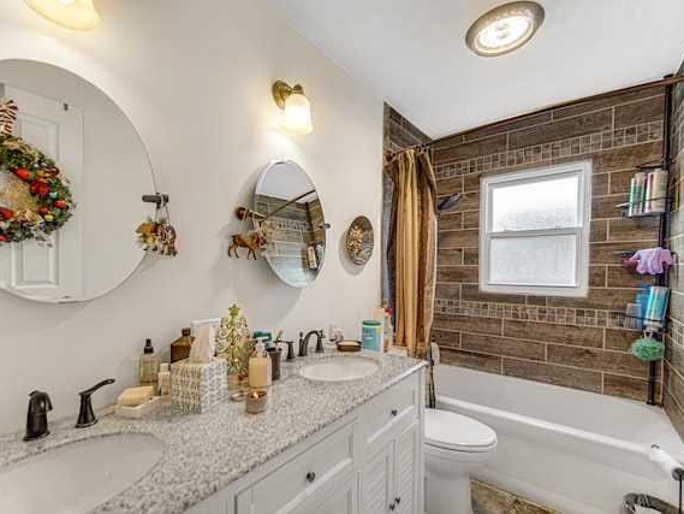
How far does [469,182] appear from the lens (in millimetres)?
2925

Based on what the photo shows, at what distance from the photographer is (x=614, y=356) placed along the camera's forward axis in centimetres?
235

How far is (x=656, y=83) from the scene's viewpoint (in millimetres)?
1626

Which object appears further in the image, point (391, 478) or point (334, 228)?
point (334, 228)

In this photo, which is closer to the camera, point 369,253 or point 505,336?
point 369,253

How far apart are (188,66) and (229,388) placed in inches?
47.5

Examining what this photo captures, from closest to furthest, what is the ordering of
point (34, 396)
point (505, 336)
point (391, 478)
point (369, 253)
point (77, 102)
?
point (34, 396) → point (77, 102) → point (391, 478) → point (369, 253) → point (505, 336)

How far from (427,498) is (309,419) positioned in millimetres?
1411

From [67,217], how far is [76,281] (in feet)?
0.59

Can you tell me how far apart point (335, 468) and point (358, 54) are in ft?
6.70

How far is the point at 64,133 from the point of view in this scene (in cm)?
84

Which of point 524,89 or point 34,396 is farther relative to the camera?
point 524,89

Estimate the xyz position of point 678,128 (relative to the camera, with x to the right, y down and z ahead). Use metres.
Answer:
(2.05, -0.79, 2.06)

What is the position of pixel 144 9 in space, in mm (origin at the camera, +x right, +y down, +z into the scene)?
(-673, -842, 1034)

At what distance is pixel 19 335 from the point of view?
0.77 m

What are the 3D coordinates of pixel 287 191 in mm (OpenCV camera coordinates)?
(-272, -321, 1546)

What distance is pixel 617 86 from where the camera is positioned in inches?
89.0

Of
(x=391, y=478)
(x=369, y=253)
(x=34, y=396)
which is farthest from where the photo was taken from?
(x=369, y=253)

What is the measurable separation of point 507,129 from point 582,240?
107 centimetres

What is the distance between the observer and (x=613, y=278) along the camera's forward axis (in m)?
2.35

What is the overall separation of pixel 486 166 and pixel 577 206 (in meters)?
0.75

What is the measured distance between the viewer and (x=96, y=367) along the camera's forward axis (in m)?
0.91

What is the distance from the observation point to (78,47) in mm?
879
